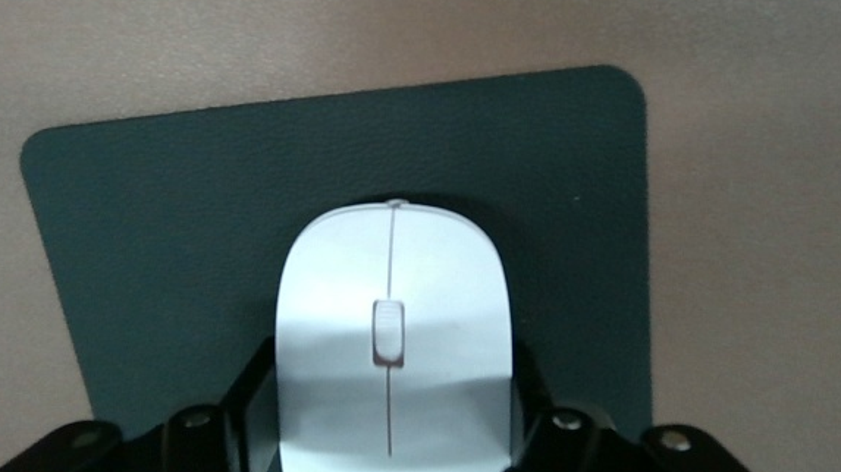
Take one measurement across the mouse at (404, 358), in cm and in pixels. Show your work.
Real size ≈ 5.5 cm
Edge pixels: (276, 358), (511, 358)
Size in pixels = 511 − 276 = 235 px
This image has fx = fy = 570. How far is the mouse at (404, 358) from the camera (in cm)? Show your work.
Depth = focal length × real size / size in pixels = 570 × 5.5 / 235 = 13.3 cm
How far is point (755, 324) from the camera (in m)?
0.153
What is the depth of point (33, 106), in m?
0.147
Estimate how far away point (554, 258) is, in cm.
15.0
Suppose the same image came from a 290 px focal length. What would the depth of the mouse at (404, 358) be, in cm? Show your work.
Depth = focal length × real size / size in pixels = 290 × 5.5 / 235 = 6.8 cm
